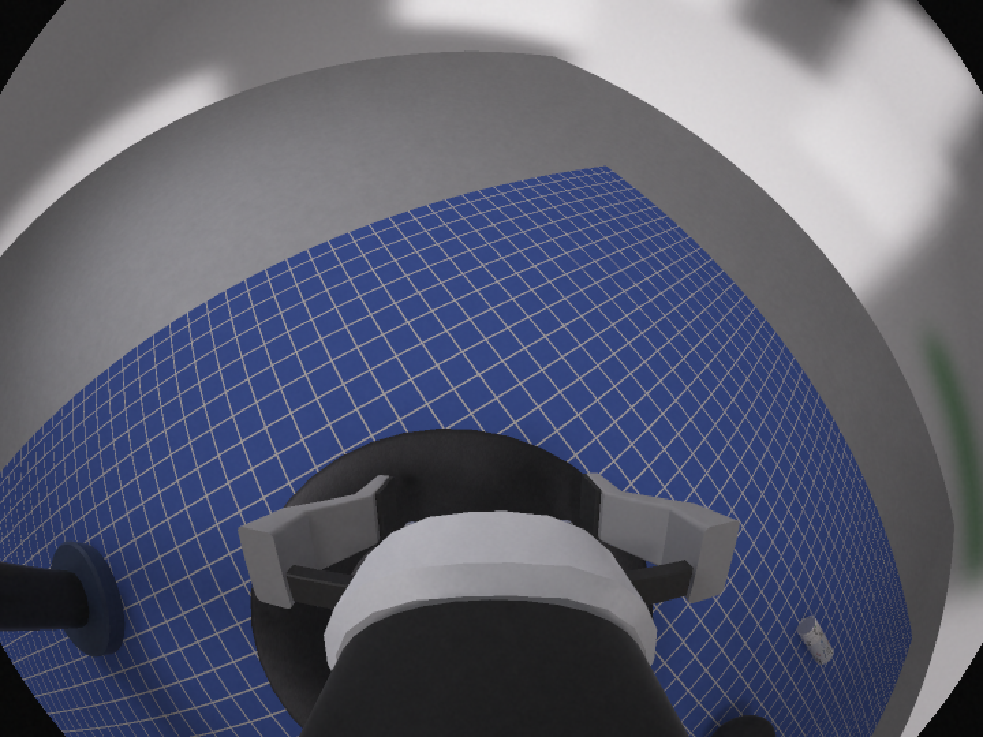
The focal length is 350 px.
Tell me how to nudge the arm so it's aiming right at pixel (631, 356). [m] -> right: 0.116 / up: 0.068
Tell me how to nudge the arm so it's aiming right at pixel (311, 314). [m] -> left: 0.132 / up: 0.099
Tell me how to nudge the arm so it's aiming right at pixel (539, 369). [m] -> right: 0.037 / up: 0.058
